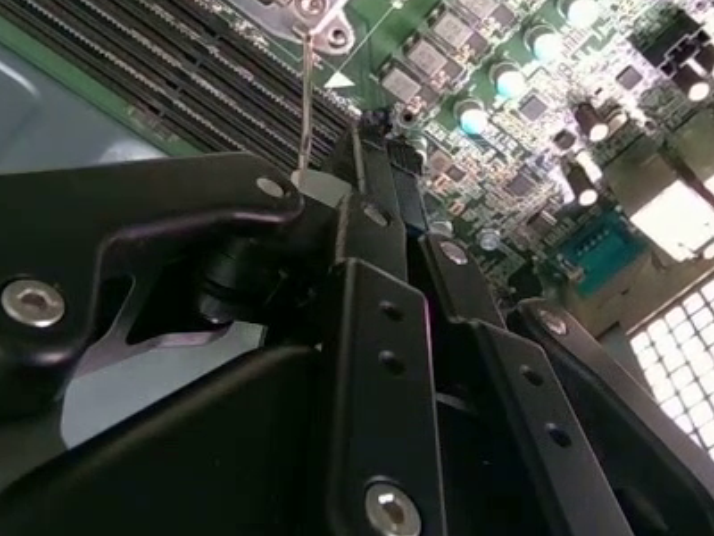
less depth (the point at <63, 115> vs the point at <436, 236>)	point at <436, 236>
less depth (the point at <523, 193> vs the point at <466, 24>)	point at <466, 24>
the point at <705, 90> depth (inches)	7.6
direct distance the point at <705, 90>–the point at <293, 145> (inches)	4.6
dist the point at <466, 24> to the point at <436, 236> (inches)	3.4
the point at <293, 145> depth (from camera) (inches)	8.5
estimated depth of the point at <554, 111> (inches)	8.3
